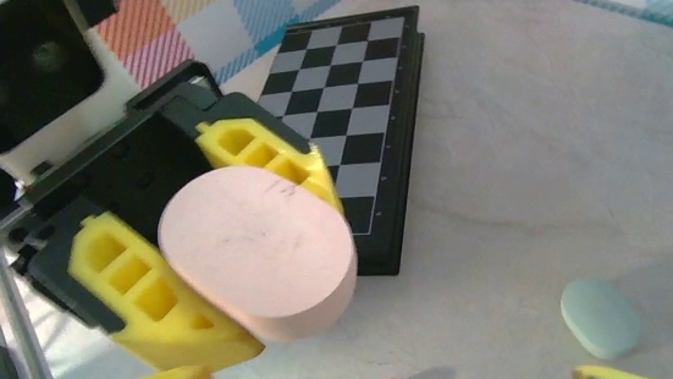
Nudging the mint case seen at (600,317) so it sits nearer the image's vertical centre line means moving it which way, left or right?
left
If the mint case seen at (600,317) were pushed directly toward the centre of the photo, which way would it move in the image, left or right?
left
